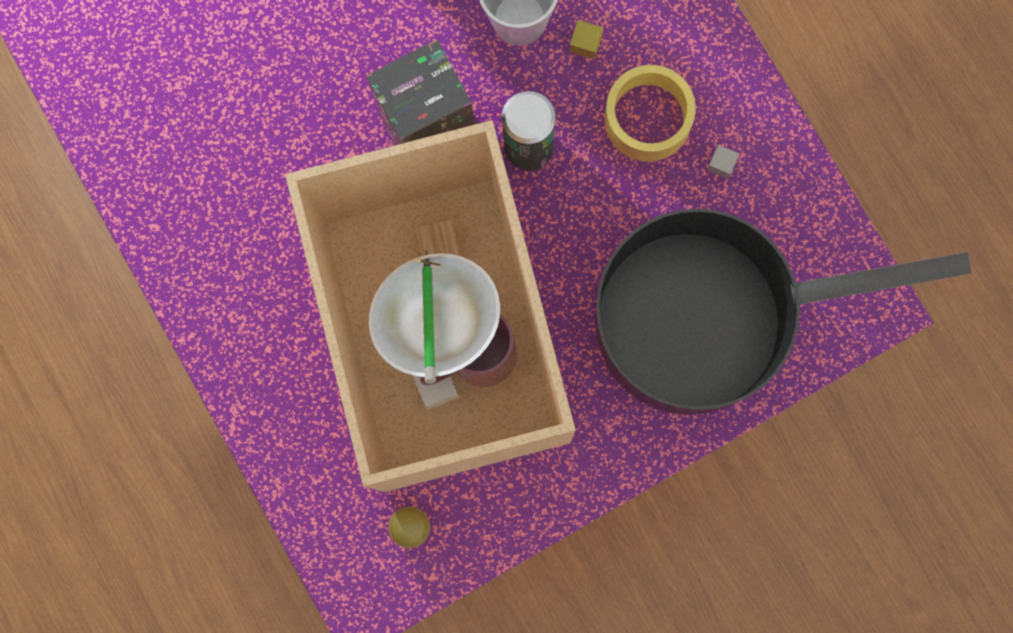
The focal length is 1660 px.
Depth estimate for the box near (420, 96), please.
Approximately 1.58 metres.

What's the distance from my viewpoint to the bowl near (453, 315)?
Approximately 1.65 metres.

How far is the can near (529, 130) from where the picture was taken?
Approximately 1.64 metres.

